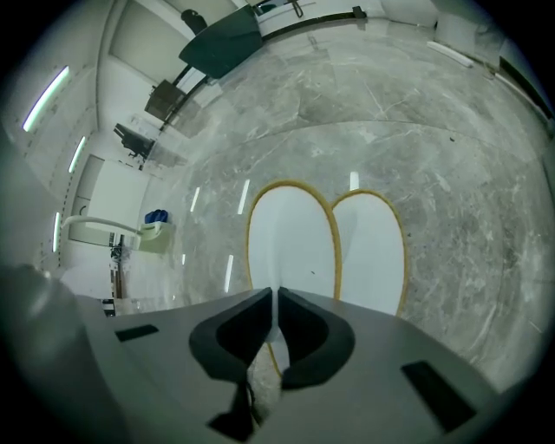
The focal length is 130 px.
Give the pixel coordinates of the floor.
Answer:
(452,157)

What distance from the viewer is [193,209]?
363 millimetres

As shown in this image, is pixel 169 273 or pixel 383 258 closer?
pixel 383 258

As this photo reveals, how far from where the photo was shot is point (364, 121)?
176 mm

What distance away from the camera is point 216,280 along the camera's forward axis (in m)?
0.261

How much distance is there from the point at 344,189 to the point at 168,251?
594 mm

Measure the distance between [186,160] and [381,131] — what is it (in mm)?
710

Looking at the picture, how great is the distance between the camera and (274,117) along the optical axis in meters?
0.283

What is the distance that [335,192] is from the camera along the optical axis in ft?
0.600

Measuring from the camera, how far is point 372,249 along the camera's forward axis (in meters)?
0.113

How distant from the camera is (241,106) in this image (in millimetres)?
387

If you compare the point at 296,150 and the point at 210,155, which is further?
the point at 210,155

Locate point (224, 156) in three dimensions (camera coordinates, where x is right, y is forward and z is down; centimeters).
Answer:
(-15.5, 34.4, -20.1)

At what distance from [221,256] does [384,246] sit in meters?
0.282

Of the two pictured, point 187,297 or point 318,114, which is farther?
point 187,297

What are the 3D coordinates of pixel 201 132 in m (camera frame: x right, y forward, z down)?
(-0.372, 0.511, -0.457)

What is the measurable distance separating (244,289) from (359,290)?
0.624 feet

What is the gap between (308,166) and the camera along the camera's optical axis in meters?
0.212
